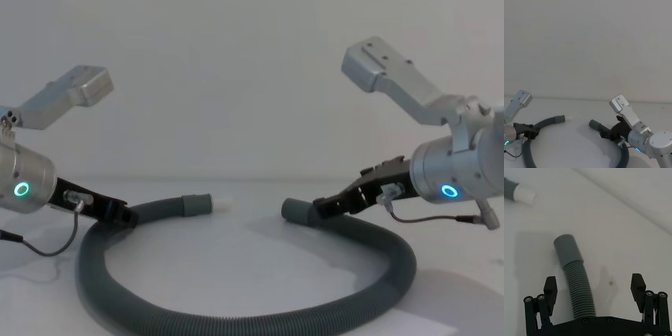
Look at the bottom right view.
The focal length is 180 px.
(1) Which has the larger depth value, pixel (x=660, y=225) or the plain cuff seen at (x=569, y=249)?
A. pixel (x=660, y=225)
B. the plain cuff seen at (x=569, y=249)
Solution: A. pixel (x=660, y=225)
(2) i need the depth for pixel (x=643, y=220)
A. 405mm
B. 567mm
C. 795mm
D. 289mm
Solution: D. 289mm
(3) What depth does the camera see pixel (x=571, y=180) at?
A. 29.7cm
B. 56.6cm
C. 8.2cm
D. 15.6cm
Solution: A. 29.7cm
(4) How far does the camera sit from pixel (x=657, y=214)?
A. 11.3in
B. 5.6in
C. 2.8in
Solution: A. 11.3in
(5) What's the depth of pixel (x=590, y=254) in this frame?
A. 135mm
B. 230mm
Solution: B. 230mm
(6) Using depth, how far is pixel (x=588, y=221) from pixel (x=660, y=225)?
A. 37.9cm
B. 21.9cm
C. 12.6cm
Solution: C. 12.6cm
